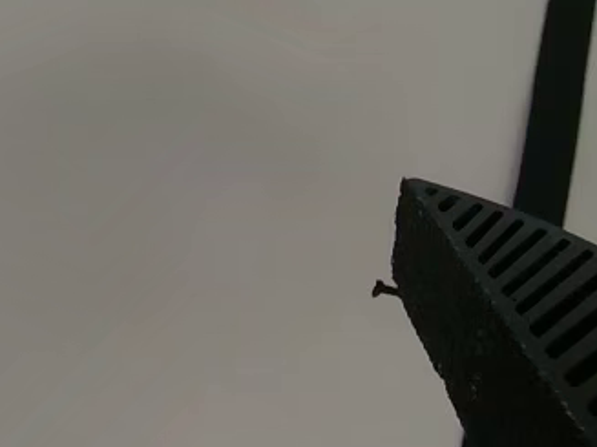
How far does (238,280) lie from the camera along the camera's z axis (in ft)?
1.033

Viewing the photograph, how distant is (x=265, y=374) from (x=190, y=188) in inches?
3.62

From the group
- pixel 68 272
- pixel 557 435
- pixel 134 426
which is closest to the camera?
pixel 557 435

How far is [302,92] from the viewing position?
35.6 centimetres

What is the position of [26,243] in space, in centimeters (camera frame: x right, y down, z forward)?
(-12.3, 0.9, 31.2)

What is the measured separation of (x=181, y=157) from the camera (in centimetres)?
33.6

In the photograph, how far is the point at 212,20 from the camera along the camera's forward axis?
36.9 cm

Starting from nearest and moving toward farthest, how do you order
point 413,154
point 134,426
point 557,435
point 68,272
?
point 557,435, point 134,426, point 68,272, point 413,154

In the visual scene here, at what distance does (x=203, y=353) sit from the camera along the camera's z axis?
301mm

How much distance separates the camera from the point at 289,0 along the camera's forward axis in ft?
1.241

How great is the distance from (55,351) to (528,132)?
241 millimetres

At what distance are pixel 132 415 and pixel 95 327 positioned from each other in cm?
4.1

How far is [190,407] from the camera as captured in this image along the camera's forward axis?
0.956 ft

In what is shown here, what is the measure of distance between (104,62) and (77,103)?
27 mm

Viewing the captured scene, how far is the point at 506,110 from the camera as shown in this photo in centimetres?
36.1

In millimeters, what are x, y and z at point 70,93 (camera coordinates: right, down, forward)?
(-113, -64, 345)

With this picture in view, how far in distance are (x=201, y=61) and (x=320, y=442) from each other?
19.1 centimetres

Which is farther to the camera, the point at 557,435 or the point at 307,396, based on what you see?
the point at 307,396

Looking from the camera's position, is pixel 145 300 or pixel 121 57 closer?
pixel 145 300

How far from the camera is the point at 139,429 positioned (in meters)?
0.286

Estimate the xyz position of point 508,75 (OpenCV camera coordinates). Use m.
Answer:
(0.103, -0.074, 0.370)

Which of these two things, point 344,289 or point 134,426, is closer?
point 134,426

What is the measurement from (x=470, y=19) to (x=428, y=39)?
0.026m
